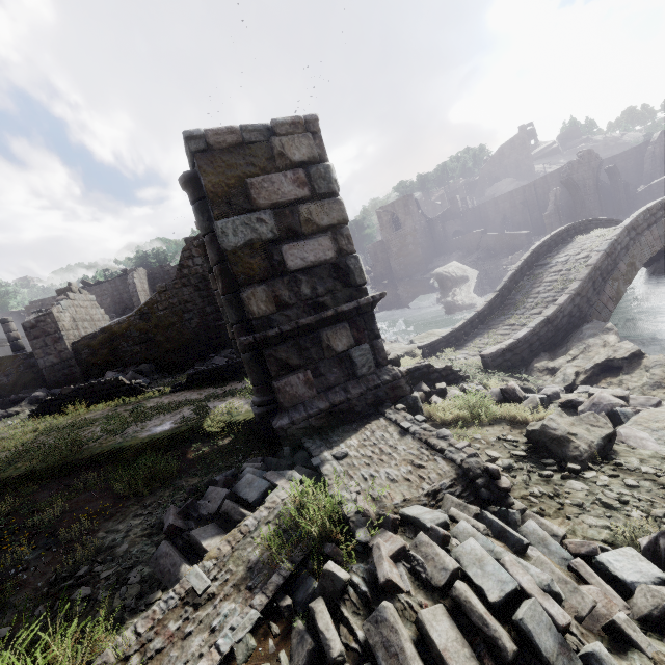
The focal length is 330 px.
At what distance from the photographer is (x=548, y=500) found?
4.24 m

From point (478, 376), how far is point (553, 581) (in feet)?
24.2

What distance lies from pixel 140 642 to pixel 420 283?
4640 centimetres

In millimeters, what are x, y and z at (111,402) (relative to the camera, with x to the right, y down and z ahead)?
(-7476, 2375, 11258)

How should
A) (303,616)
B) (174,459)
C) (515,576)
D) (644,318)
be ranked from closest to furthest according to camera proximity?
(515,576)
(303,616)
(174,459)
(644,318)

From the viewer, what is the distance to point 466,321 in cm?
1489

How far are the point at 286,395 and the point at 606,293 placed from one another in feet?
41.4

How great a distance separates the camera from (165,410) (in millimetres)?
8641

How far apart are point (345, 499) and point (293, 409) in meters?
2.58

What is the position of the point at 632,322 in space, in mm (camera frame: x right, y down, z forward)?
(12699, -418, 14086)

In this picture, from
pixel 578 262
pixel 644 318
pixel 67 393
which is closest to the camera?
pixel 67 393

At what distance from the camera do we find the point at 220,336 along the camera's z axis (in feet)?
55.9

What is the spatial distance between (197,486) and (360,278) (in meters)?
4.90

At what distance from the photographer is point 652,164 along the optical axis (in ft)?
117

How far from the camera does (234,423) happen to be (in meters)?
7.74

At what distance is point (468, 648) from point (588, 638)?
3.19 feet

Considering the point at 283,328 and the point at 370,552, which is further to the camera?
the point at 283,328

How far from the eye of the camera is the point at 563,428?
5070 millimetres

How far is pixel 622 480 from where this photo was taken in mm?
4352

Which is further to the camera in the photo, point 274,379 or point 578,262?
point 578,262

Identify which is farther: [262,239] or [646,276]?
[646,276]

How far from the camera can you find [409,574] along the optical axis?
10.3ft

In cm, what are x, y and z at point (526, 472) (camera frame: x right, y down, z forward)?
(283, 204, 485)
